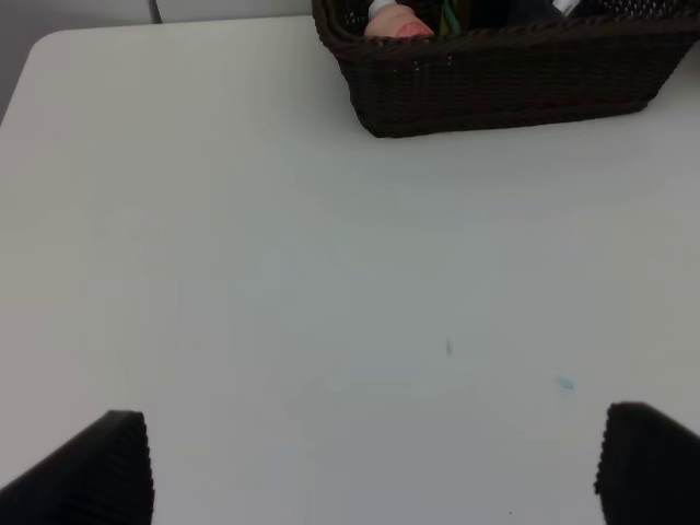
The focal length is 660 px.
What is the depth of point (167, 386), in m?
0.389
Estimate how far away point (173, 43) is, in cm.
60.3
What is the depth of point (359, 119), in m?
0.512
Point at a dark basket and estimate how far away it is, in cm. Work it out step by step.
Location: (503, 77)
Edge pixels: (340, 68), (675, 68)
Size in pixels = 675 − 340 = 335 px
Actual size ≈ 23.9 cm
Distance = focal length × actual size / size in pixels = 660 × 23.9 / 335 = 47.1 cm
